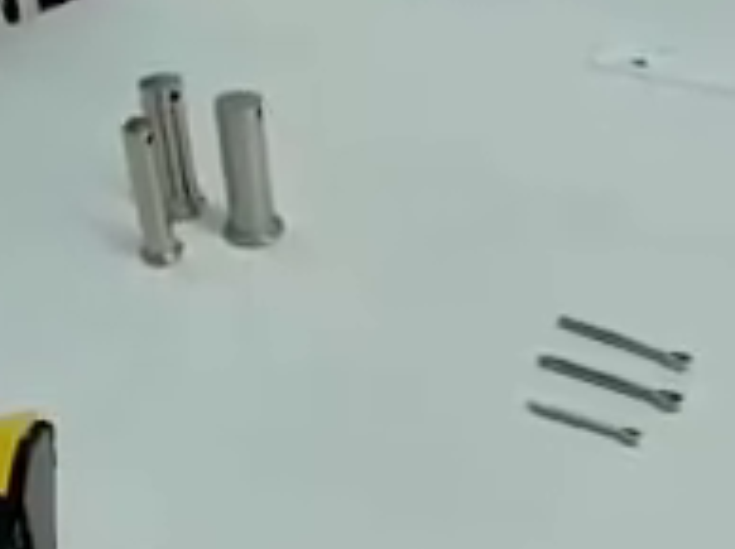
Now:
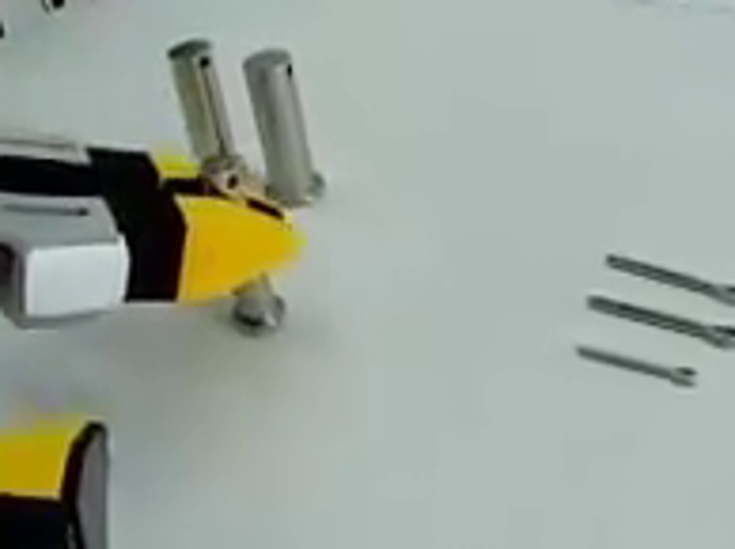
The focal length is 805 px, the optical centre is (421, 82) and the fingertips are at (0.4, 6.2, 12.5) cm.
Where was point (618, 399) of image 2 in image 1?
[565, 456]
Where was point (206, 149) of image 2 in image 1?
[169, 182]
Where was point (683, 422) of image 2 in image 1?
[630, 481]
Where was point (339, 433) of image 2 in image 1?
[285, 472]
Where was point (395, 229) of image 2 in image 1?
[347, 274]
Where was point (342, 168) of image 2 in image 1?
[299, 211]
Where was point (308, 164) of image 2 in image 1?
[270, 206]
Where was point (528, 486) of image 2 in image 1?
[476, 533]
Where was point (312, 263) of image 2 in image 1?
[264, 304]
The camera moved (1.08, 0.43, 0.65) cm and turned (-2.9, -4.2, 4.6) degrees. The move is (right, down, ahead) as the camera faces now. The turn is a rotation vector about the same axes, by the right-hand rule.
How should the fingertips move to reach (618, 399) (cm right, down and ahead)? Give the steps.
Match in image 1: (565, 456)
Lens distortion: large, but it has little effect on this depth
With the camera's turn undone = (565, 456) rotated by (2.9, 4.2, -4.6) degrees = (651, 399)
Disparity in x = 651 − 618 = 33 px
Pixels from centre = 651 − 421 = 230 px
Depth = (focal length × move right − pixels from centre × move ahead) ÷ disparity = (805 × 1.08 − 230 × 0.65) ÷ 33 = (869.4 − 149.5) ÷ 33 = 719.9 ÷ 33 = 21.8 cm
Right of the camera ≈ 5.8 cm
Down from the camera ≈ 9.3 cm
From the fingertips = (right, down, depth) − fingertips = (5.8, 9.3, 21.8) − (0.4, 6.2, 12.5) = (5.4, 3.1, 9.3) cm
Between the fingers? no
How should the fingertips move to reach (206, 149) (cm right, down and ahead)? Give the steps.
Match in image 1: (169, 182)
Lens distortion: too large to triangulate
Depth by eye ≈ 35.2 cm
Right of the camera ≈ -9.7 cm
Down from the camera ≈ 3.0 cm
From the fingertips = (right, down, depth) − fingertips = (-9.7, 3.0, 35.2) − (0.4, 6.2, 12.5) = (-10.1, -3.2, 22.7) cm
Between the fingers? no
